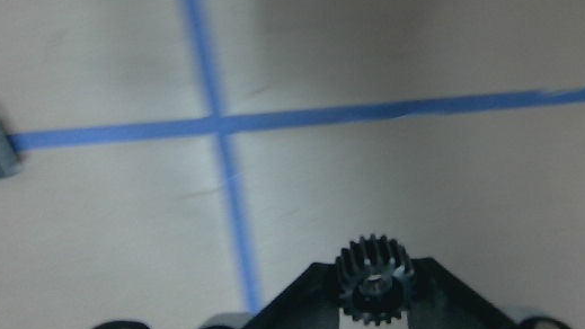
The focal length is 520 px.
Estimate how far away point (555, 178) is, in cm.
31.3
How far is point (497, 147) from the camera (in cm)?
30.1
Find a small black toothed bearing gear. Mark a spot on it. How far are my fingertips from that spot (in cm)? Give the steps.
Where the fingertips would meet: pixel (370, 280), depth ≈ 16.0 cm
Small black toothed bearing gear: pixel (375, 270), depth ≈ 13.8 cm
Forward = object depth − fingertip depth = 13.8 − 16.0 = -2.2 cm
Right of the fingertips ≈ 0.0 cm
Down from the fingertips ≈ -1.1 cm
Distance = √(forward² + right² + down²) = √((-2.2)² + 0.0² + (-1.1)²) = 2.5 cm
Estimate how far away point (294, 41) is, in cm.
26.5
